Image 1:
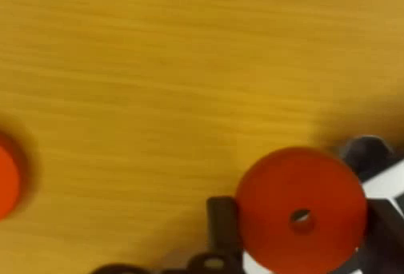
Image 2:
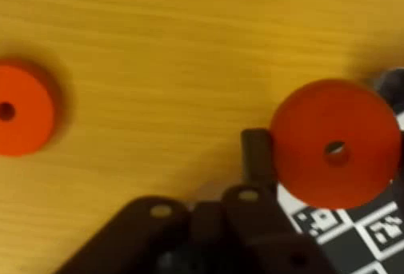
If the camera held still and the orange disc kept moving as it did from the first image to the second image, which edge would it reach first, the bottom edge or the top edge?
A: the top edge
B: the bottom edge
A
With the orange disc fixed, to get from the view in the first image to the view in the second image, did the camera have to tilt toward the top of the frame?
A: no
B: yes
A
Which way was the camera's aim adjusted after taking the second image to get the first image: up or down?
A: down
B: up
B
